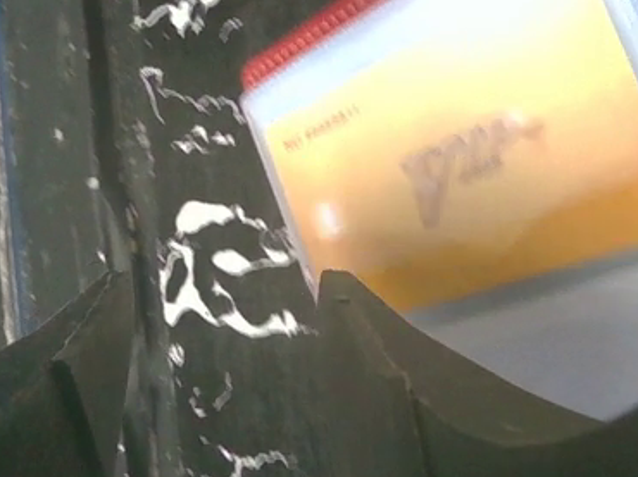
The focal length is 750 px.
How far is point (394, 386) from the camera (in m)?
0.084
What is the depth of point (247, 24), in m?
0.214
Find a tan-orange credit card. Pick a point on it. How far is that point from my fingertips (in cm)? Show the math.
Where the fingertips would meet: at (224, 286), depth ≈ 14.9 cm
Tan-orange credit card: at (478, 174), depth ≈ 15.4 cm
Ahead = object depth − fingertip depth = 15.4 − 14.9 = 0.5 cm
Right of the fingertips ≈ 5.2 cm
Down from the fingertips ≈ -2.2 cm
Straight-line distance = √(ahead² + right² + down²) = √(0.5² + 5.2² + (-2.2)²) = 5.7 cm
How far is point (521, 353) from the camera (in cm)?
14.9
